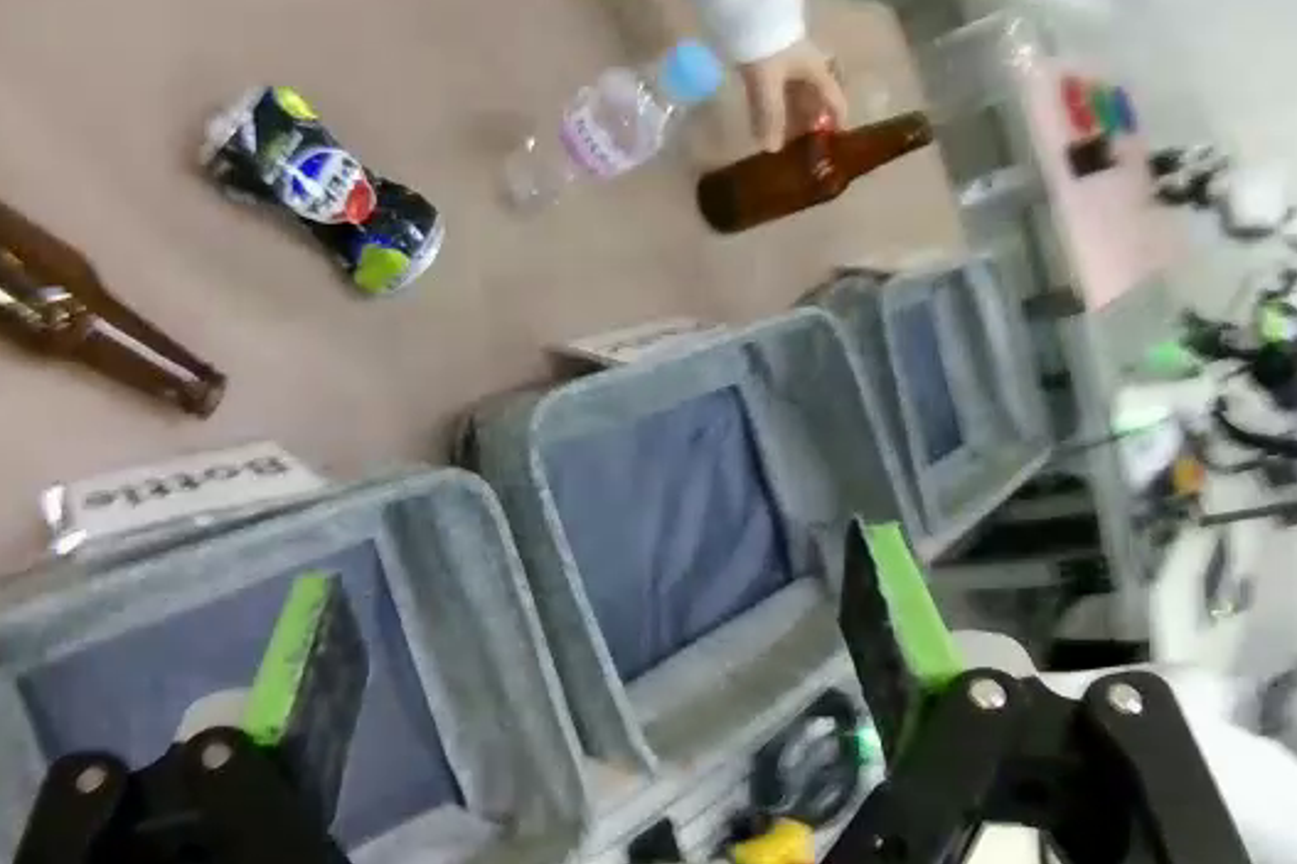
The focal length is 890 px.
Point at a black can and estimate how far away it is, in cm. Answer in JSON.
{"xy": [271, 156], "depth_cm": 42.7}
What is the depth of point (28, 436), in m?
0.369
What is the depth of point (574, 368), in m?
0.581
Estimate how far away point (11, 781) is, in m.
0.316
